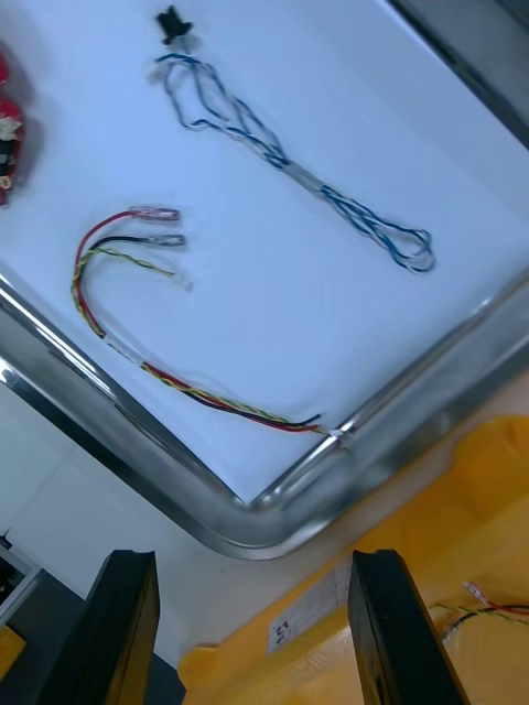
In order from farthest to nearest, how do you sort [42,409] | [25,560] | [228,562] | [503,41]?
[25,560] > [228,562] > [42,409] > [503,41]

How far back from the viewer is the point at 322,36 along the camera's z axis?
172mm

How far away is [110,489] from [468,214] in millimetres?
246

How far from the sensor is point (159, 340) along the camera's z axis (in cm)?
22.7

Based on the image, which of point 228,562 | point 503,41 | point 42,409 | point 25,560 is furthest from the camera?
point 25,560

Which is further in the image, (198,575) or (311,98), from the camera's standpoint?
(198,575)

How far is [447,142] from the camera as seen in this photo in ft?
0.581

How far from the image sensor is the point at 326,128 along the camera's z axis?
0.183 metres

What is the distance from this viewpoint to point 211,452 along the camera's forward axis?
0.798ft

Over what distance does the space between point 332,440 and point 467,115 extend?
157 millimetres

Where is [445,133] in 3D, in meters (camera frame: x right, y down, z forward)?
(0.078, -0.089, 0.176)

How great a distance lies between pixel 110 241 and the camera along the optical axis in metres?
0.213

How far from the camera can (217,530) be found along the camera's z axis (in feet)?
0.746

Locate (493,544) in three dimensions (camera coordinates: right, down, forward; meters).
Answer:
(0.110, 0.089, 0.199)

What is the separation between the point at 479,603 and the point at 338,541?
8.5cm

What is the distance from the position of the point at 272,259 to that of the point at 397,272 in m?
0.057

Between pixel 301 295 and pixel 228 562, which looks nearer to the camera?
pixel 301 295

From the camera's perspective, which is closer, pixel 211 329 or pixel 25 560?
pixel 211 329

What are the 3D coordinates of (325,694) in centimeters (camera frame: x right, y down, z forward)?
(4.7, 22.8, 28.6)

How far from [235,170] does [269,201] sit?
0.067ft

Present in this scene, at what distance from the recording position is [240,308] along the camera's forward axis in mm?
214

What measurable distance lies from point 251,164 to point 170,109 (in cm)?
4.3

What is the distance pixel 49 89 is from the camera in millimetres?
195
